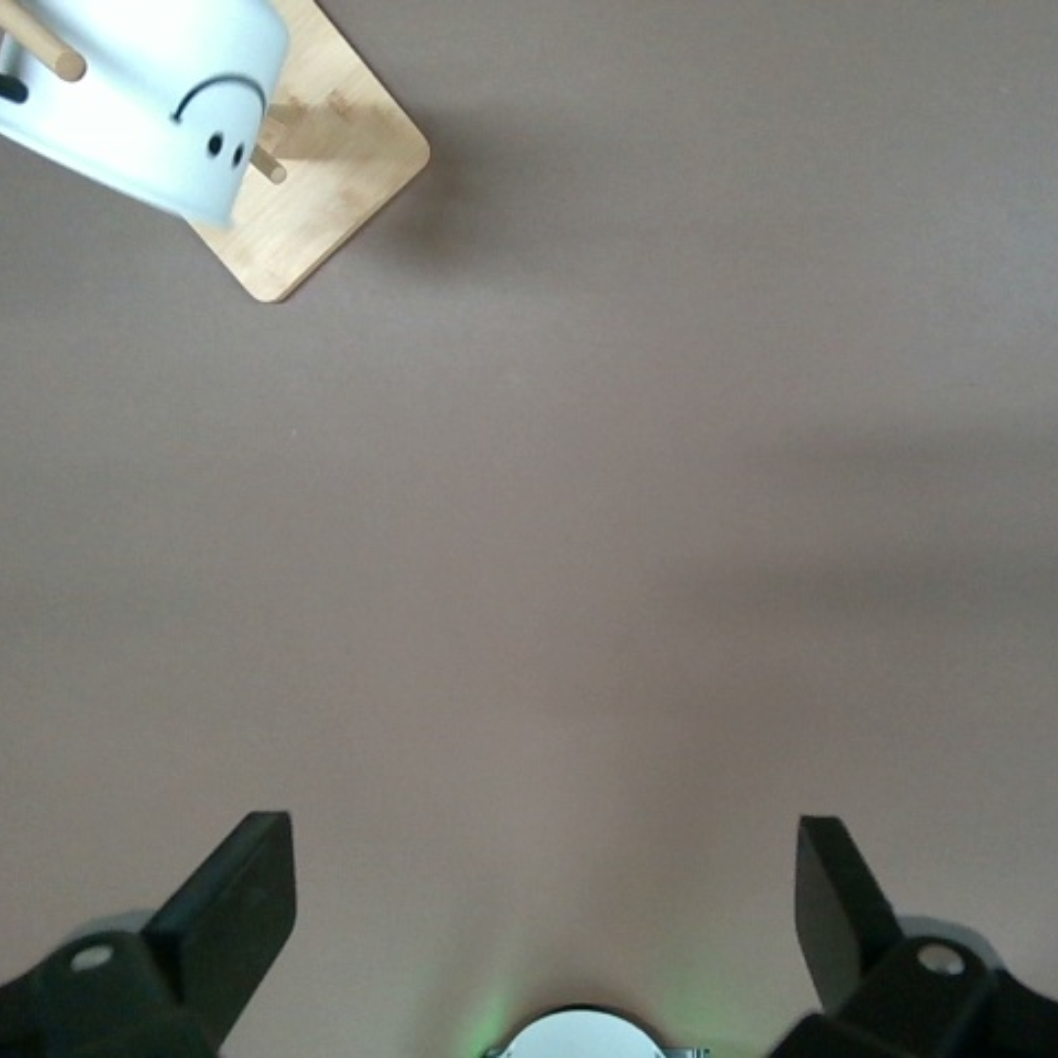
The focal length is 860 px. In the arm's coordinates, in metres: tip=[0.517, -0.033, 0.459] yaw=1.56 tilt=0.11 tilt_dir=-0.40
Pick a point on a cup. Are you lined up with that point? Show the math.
Cup: at (159, 122)
Going straight down, the gripper lands at: (612, 502)
Offset right in the image ≈ -0.151 m
Offset up in the image ≈ 0.185 m
Image right, in the arm's axes = (cos(yaw), sin(yaw)) = (cos(1.56), sin(1.56)) = (0.011, 1.000)
Image up, in the arm's axes = (-sin(yaw), cos(yaw)) = (-1.000, 0.011)
Move = offset right × image right + offset up × image up = -0.151 × (0.011, 1.000) + 0.185 × (-1.000, 0.011) = (-0.187, -0.149) m
New position = tip + move = (0.517, -0.033) + (-0.187, -0.149) = (0.330, -0.182) m
Length of the move = √((-0.187)² + (-0.149)²) = 0.239 m
Lined up (within 0.02 m)? 0.239 ≥ 0.02, so no
